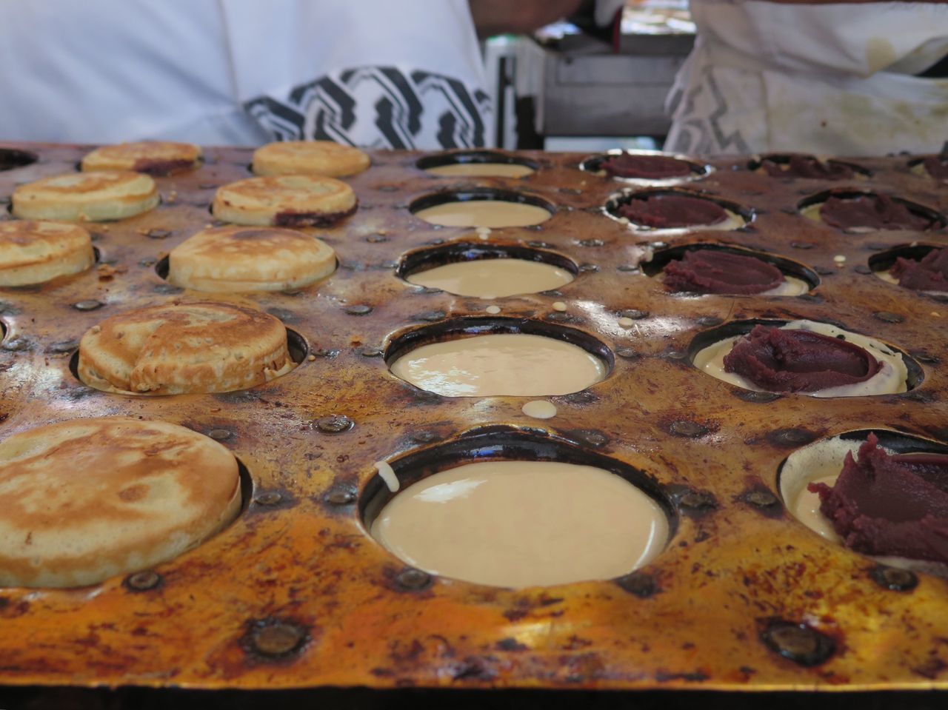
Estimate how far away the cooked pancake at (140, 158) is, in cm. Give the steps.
Edges: (81, 159), (201, 159)
Real span ≈ 7.0 cm
Span in the image = 201 − 81 = 120 px
Focal length ≈ 1080 px
Distance from the camera = focal length × real span ÷ span in the image = 1080 × 7.0 ÷ 120 = 63.0 cm
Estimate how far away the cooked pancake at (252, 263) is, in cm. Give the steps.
Edges: (168, 259), (337, 260)
Real span ≈ 7.4 cm
Span in the image = √((337 − 168)² + (260 − 259)²) = 169 px
Distance from the camera = focal length × real span ÷ span in the image = 1080 × 7.4 ÷ 169 = 47.3 cm
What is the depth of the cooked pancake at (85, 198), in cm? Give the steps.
Edges: (10, 200), (158, 193)
Real span ≈ 7.5 cm
Span in the image = √((158 − 10)² + (200 − 193)²) = 148 px
Distance from the camera = focal length × real span ÷ span in the image = 1080 × 7.5 ÷ 148 = 54.7 cm
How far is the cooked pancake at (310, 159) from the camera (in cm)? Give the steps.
Edges: (251, 158), (370, 162)
Real span ≈ 7.0 cm
Span in the image = √((370 − 251)² + (162 − 158)²) = 119 px
Distance from the camera = focal length × real span ÷ span in the image = 1080 × 7.0 ÷ 119 = 63.5 cm
